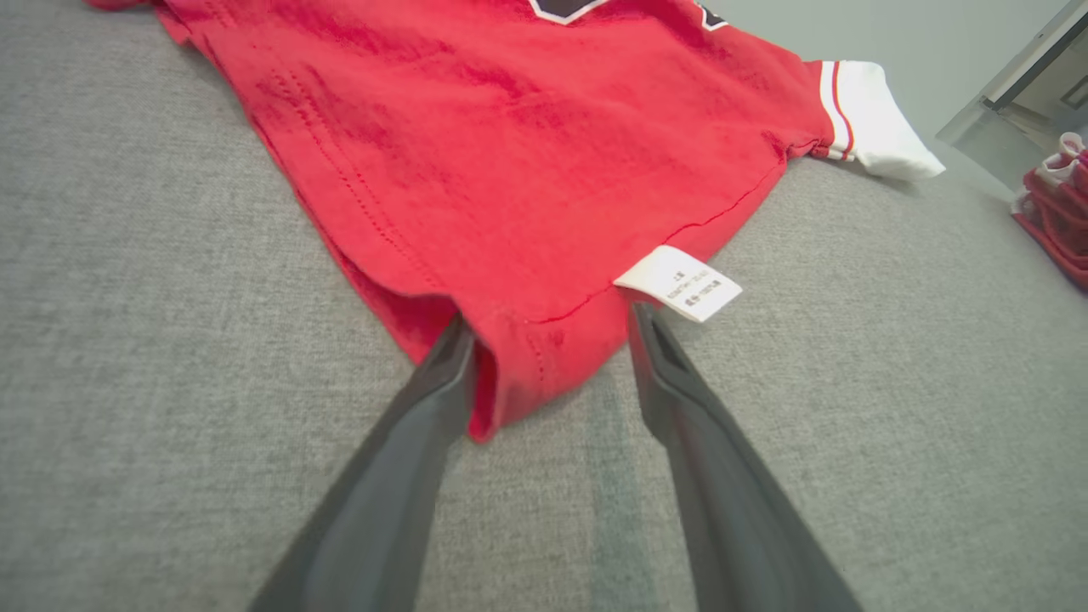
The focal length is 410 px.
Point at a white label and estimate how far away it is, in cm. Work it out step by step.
Pixel: (670, 274)
Endpoints: (637, 262), (725, 303)
Size in the image = √((725 − 637)² + (303 − 262)²) = 97 px
Real size ≈ 3.0 cm
Depth = focal length × real size / size in the image = 410 × 3.0 / 97 = 12.7 cm
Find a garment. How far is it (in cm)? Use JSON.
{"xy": [512, 138], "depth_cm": 15.6}
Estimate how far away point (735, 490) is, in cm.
6.2
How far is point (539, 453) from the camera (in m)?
0.103
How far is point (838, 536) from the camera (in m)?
0.113
